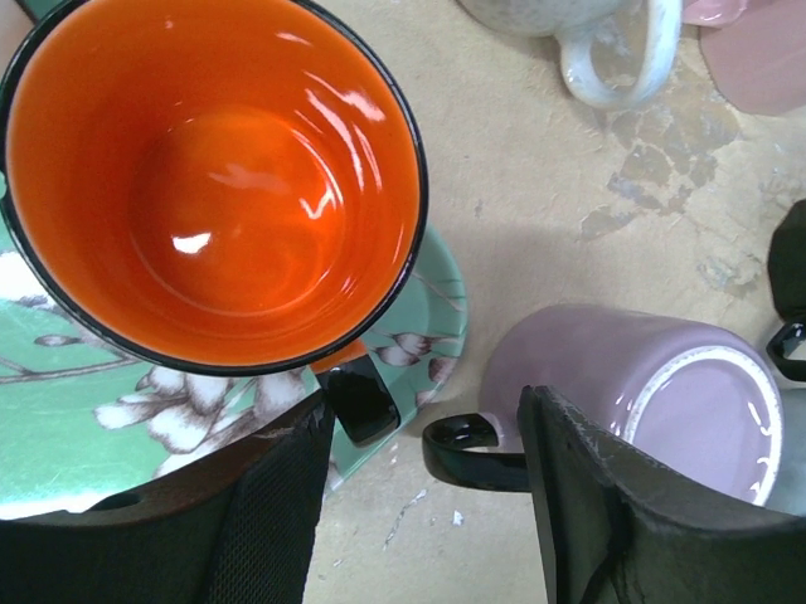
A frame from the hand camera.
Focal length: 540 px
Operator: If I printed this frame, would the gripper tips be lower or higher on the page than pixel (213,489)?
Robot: The gripper tips are higher in the frame.
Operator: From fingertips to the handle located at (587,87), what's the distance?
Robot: I estimate 16.0 cm.
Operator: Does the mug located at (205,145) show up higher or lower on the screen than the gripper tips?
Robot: In the image, the mug located at (205,145) appears higher than the gripper tips.
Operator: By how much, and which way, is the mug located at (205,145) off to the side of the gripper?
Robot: Roughly 6.0 cm to the left for the mug located at (205,145).
